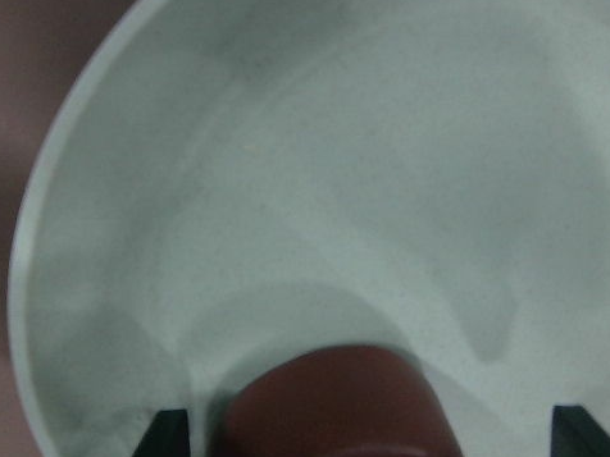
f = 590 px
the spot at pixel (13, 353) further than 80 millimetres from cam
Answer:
Yes
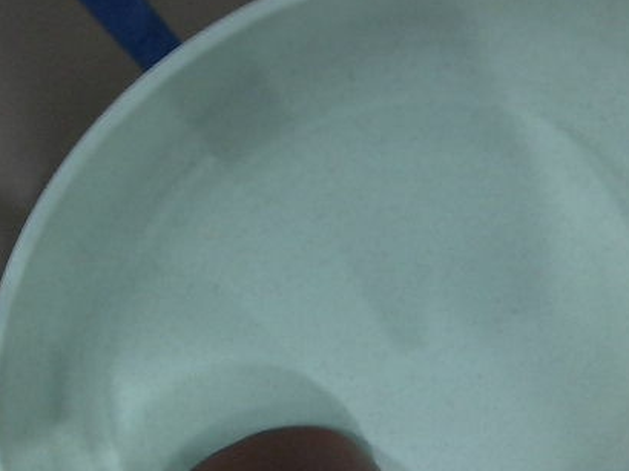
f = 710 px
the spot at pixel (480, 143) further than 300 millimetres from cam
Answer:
No
